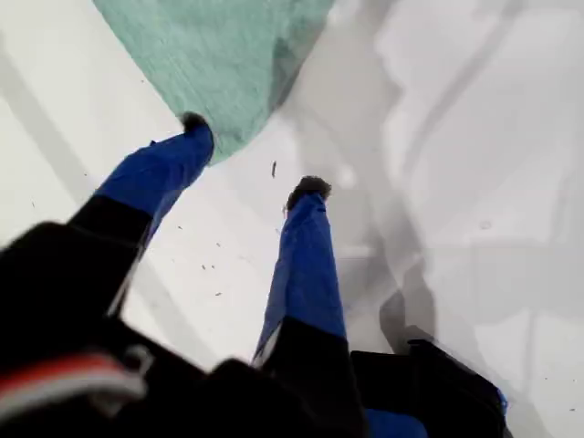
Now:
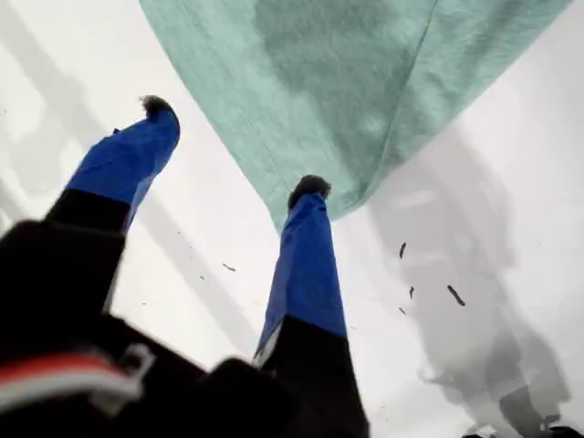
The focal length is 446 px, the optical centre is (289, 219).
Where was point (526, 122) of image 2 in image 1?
[353, 29]
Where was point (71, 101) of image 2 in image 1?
out of view
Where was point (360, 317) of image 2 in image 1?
[245, 241]
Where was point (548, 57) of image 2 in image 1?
out of view
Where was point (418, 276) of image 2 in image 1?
[289, 190]
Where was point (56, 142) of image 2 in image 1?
out of view
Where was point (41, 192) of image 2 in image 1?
out of view
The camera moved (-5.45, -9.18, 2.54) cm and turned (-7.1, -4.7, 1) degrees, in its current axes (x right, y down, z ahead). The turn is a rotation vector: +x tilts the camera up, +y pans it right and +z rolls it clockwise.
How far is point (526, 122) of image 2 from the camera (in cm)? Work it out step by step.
Same point in image 1: (353, 29)
Lens distortion: small
With the camera's turn undone = (353, 29) rotated by (7.1, 4.7, -1) degrees = (392, -46)
Disparity in y = -46 - 122 = -168 px
Pixels from centre = -46 - 219 = -265 px
Depth = (focal length * move down - pixels from centre * move ahead) / disparity = (446 * (-9.18) - (-265) * 2.54) / (-168) = (-4094.28 - (-673.1)) / (-168) = -3421.18 / (-168) = 20.4 cm
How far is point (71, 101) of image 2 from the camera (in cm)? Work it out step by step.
Same point in image 1: out of view, so can't triangulate
Depth ~ 30.2 cm
